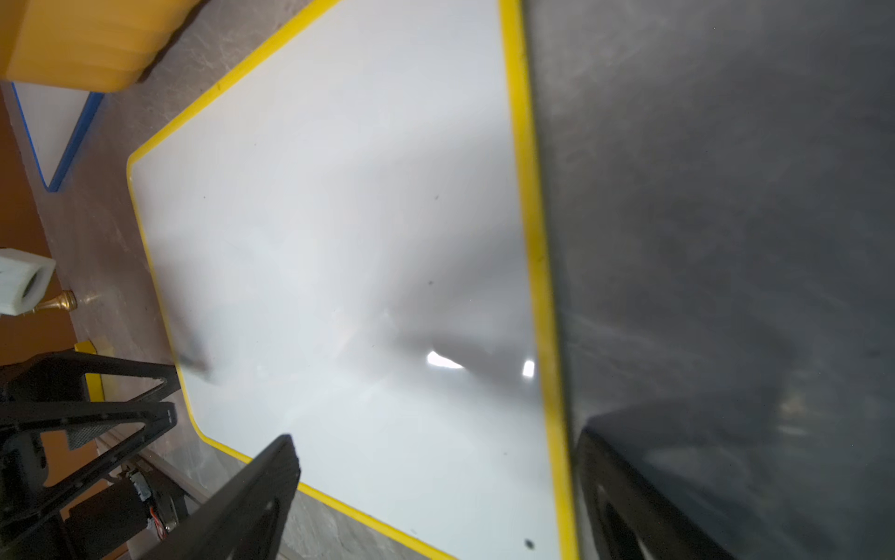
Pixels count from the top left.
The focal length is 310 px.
How much farther forward along the gripper's pointing direction is the yellow storage box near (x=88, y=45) than the fingertips?
(A) 8 in
(B) 5 in
(C) 3 in
(D) 14 in
B
For a student exercise: find the displacement, in the gripper frame, from the fingertips to the yellow-rimmed whiteboard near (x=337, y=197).
(A) left by 2 in, down by 2 in, forward by 3 in
(B) left by 2 in, up by 2 in, forward by 3 in
(C) right by 2 in, down by 2 in, forward by 3 in
(D) right by 2 in, up by 2 in, forward by 3 in
B
The yellow storage box: left or right of the hand?
(A) right
(B) left
B
vertical gripper-frame offset to the yellow storage box?
(A) up by 4 in
(B) down by 4 in
A
